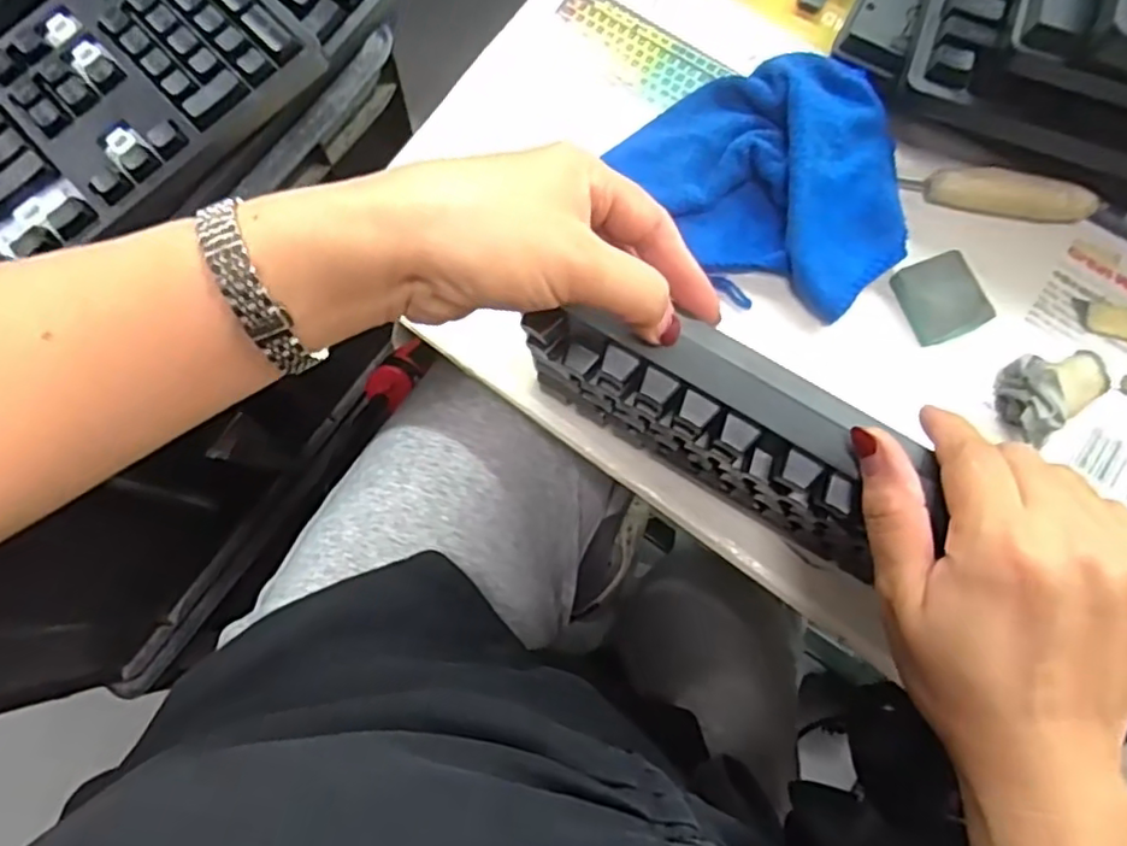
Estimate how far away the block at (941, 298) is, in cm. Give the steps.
Edges: (923, 260), (961, 335)
Real span ≈ 5.0 cm
Span in the image = √((961 - 923)² + (335 - 260)²) = 84 px
Focal length ≈ 750 px
Distance from the camera = focal length × real span / span in the image = 750 × 5.0 / 84 = 44.6 cm
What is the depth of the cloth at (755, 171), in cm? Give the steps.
Edges: (703, 84), (875, 280)
Real span ≈ 15.4 cm
Span in the image = √((875 - 703)² + (280 - 84)²) = 261 px
Distance from the camera = focal length × real span / span in the image = 750 × 15.4 / 261 = 44.3 cm
